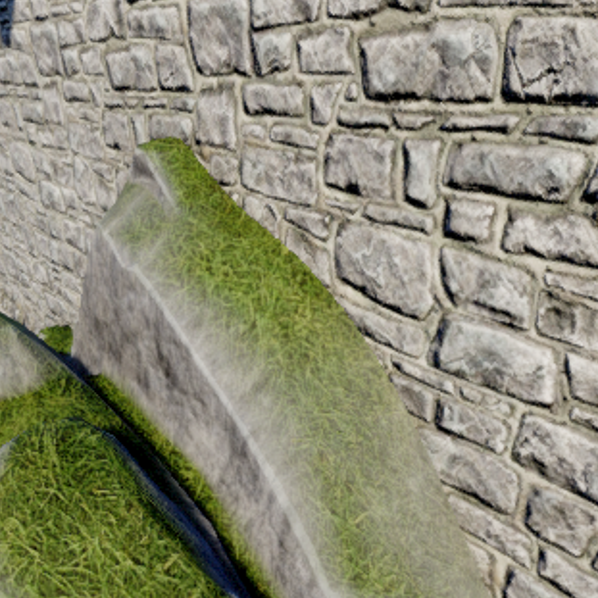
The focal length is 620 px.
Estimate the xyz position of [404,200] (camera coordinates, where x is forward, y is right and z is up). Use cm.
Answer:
(411, 66, 60)

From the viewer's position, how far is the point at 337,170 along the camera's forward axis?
448 cm

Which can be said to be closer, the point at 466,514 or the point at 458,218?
the point at 458,218

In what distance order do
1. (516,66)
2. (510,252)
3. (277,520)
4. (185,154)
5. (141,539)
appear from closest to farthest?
(141,539), (516,66), (510,252), (277,520), (185,154)

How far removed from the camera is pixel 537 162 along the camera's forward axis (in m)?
3.41

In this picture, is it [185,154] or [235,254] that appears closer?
[235,254]

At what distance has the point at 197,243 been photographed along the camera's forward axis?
5.11m

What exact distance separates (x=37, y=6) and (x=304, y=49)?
15.0ft

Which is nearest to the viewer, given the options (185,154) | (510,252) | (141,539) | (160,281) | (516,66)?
(141,539)

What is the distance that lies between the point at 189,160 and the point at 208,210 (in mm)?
627

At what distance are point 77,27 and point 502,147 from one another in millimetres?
5181

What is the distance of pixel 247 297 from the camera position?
4.78 metres

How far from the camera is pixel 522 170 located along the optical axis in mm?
3478

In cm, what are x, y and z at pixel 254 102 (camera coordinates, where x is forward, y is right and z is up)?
(496, -36, 148)

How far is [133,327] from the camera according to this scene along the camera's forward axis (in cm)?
526

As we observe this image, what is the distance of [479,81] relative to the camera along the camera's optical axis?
140 inches

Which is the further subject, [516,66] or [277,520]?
[277,520]

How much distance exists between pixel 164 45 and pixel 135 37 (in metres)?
0.51

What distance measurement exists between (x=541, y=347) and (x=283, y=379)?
1743 millimetres

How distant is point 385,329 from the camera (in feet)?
14.8

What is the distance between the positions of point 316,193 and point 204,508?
8.30ft

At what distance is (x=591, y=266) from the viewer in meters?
3.32

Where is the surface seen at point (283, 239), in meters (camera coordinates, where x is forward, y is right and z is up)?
(5.12, -0.15, 0.46)
